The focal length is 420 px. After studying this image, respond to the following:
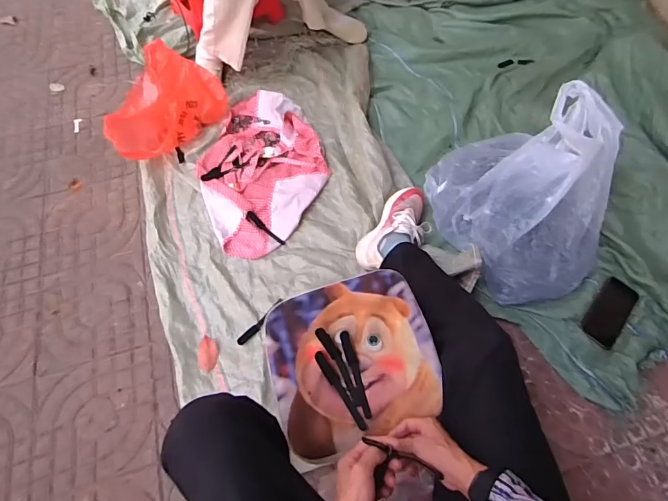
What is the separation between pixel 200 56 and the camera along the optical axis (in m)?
1.26

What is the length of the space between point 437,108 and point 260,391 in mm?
905

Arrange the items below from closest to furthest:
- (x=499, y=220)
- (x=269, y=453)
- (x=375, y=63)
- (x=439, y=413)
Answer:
(x=269, y=453)
(x=439, y=413)
(x=499, y=220)
(x=375, y=63)

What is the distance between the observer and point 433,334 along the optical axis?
0.69 metres

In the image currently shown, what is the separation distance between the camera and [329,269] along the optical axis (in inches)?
40.91

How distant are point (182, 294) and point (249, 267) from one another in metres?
0.17

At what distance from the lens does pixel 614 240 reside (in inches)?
39.10

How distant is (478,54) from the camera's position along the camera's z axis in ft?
4.10

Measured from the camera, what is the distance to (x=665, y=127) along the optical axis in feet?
3.65

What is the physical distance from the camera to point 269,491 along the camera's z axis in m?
0.45

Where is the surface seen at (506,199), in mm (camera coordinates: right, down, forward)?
(378, -111, 877)

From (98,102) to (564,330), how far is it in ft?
4.73

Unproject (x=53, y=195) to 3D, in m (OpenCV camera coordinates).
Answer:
(-0.775, -0.155, 1.208)

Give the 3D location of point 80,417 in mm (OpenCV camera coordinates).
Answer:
(-539, 356, 944)

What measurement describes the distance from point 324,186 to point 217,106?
15.00 inches

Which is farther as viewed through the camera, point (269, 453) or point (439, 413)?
point (439, 413)

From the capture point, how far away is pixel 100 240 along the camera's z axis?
3.739 ft

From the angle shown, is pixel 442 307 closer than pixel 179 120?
Yes

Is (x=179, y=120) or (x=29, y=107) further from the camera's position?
(x=29, y=107)

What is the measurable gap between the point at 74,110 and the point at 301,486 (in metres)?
1.30

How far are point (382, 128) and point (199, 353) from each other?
2.537 feet

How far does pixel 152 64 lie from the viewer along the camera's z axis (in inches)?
42.60

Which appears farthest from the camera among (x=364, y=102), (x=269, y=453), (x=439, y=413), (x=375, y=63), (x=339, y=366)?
(x=375, y=63)
